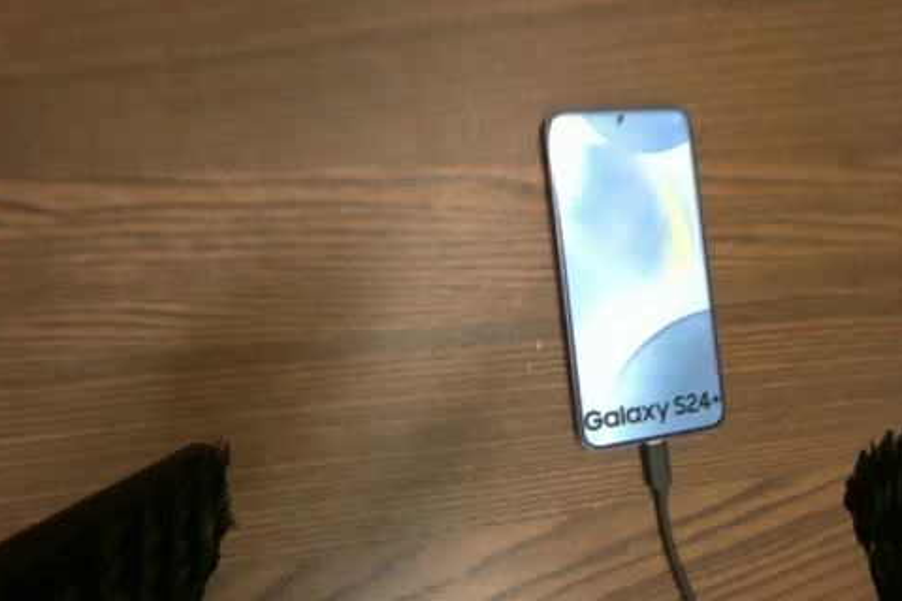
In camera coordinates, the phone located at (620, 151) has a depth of 0.29 meters.
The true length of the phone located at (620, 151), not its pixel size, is 0.16 meters.
